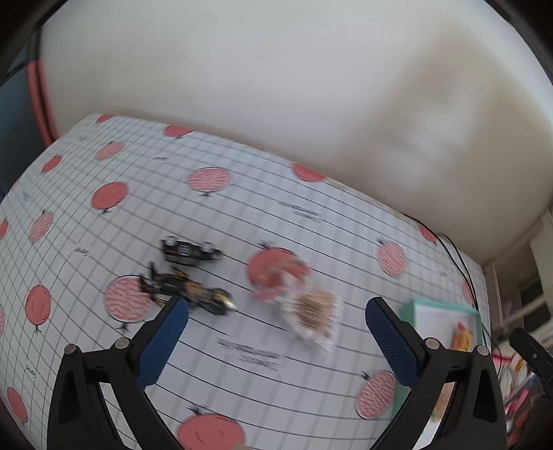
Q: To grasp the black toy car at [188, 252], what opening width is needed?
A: approximately 2.8 centimetres
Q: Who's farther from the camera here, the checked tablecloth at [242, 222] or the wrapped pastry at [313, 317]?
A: the checked tablecloth
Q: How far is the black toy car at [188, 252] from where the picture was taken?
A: approximately 21.8 centimetres
